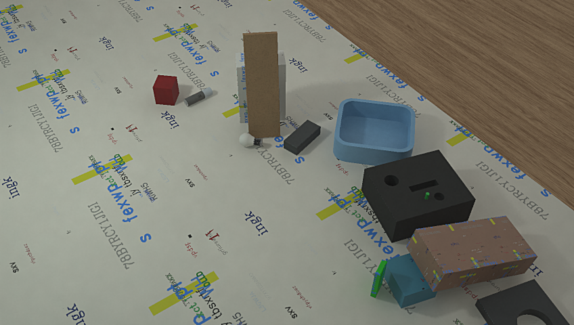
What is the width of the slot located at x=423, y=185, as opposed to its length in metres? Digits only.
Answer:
0.01
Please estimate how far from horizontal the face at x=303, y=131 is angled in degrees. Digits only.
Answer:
0
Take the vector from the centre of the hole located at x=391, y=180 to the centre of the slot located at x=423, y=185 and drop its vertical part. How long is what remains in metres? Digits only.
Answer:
0.04
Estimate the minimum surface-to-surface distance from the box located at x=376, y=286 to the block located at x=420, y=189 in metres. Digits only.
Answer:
0.07
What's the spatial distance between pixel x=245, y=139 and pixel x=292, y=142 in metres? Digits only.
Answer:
0.07
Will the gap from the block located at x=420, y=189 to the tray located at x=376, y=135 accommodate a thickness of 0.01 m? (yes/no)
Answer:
yes
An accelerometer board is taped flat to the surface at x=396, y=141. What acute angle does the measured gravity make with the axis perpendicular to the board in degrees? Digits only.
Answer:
0
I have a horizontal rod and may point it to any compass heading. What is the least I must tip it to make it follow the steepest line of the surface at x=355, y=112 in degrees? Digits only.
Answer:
90
